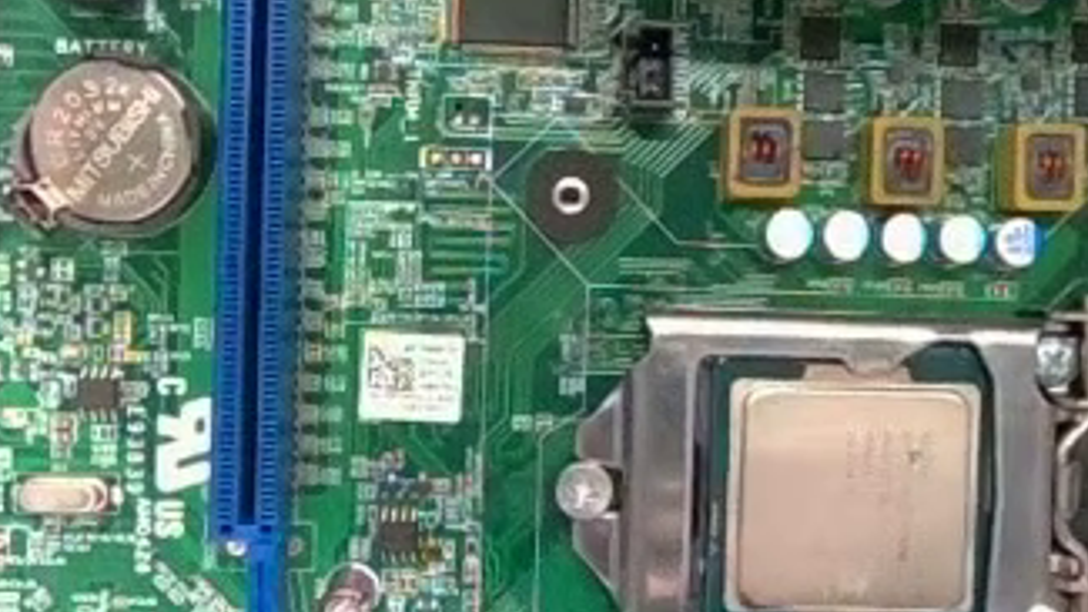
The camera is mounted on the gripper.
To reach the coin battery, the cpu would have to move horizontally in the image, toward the left.
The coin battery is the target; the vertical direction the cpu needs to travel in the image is up.
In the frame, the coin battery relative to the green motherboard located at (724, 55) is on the left.
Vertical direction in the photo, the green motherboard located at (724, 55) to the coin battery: down.
